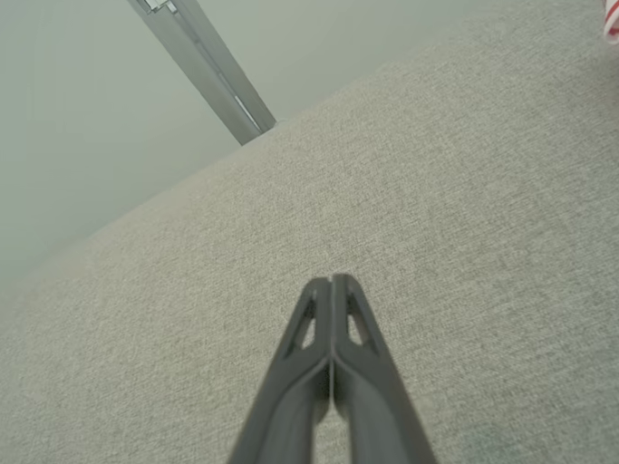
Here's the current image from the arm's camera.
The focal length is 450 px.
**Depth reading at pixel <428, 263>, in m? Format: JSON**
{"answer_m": 0.198}

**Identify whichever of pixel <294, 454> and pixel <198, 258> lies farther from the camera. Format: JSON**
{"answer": "pixel <198, 258>"}

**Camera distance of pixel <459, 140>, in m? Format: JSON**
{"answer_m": 0.245}

